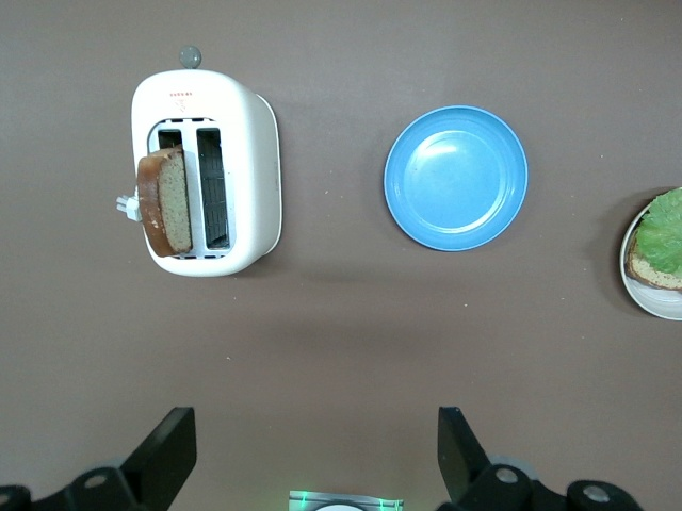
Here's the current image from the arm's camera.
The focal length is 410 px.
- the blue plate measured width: 19.6 cm
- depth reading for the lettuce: 56.5 cm
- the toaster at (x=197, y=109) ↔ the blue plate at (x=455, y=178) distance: 35.0 cm
